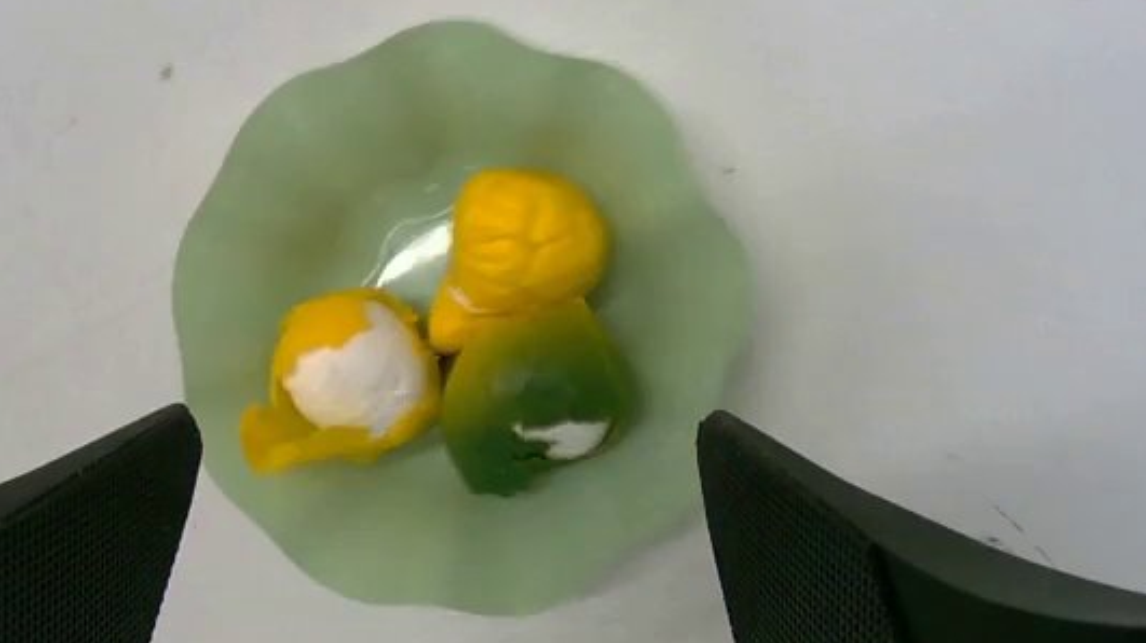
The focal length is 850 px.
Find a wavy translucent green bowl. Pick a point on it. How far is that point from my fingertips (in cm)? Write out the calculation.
Where the fingertips would meet: pixel (446, 428), depth ≈ 14.9 cm
Wavy translucent green bowl: pixel (339, 180), depth ≈ 36.4 cm
Forward = object depth - fingertip depth = 36.4 - 14.9 = 21.5 cm
Right of the fingertips ≈ -5.5 cm
Down from the fingertips ≈ -8.3 cm
Straight-line distance = sqrt(forward^2 + right^2 + down^2) = sqrt(21.5^2 + (-5.5)^2 + (-8.3)^2) = 23.7 cm
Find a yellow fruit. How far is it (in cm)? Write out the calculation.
Location: (531, 244)
Opposite edges: (451, 252), (594, 285)
Apparent span = sqrt((594 - 451)^2 + (285 - 252)^2) = 147 px
Actual span ≈ 5.7 cm
Distance from the camera = focal length * actual span / apparent span = 850 * 5.7 / 147 = 33.0 cm
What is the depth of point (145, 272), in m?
0.419
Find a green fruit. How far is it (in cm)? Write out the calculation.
Location: (540, 387)
Opposite edges: (444, 440), (617, 351)
Apparent span = sqrt((617 - 444)^2 + (440 - 351)^2) = 195 px
Actual span ≈ 7.4 cm
Distance from the camera = focal length * actual span / apparent span = 850 * 7.4 / 195 = 32.3 cm
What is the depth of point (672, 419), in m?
0.319
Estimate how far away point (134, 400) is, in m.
0.420
